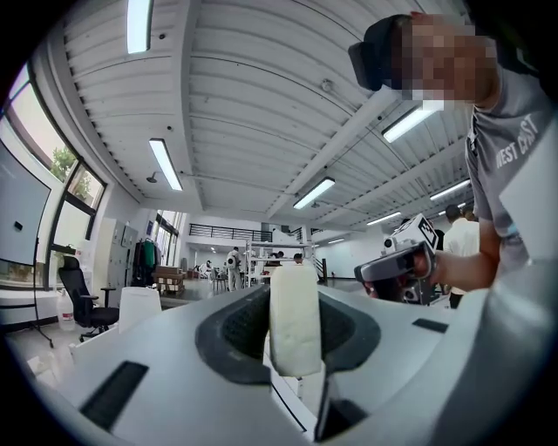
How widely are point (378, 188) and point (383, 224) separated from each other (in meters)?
2.762

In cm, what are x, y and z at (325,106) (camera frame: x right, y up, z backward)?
(50.6, 134.5, -119.8)

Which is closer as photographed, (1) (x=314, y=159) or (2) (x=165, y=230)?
(1) (x=314, y=159)

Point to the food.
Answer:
(294, 318)

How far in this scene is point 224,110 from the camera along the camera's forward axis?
1.199 metres

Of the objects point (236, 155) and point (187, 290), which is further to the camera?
point (187, 290)

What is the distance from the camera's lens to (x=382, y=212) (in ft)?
13.764

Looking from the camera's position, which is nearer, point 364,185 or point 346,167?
point 346,167

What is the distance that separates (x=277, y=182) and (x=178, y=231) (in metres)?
5.884

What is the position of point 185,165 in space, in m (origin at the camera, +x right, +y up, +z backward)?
(-1.720, 1.021, -1.933)

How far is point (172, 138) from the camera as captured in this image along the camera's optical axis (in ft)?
4.582

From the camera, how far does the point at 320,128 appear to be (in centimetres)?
149.6

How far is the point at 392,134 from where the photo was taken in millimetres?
1082

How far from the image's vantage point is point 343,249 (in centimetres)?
585.9

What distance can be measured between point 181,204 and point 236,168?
2.225 m

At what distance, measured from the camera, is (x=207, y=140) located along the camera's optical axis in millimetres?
1574

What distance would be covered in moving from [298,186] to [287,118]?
54.64 inches

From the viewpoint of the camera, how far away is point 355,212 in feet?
13.464
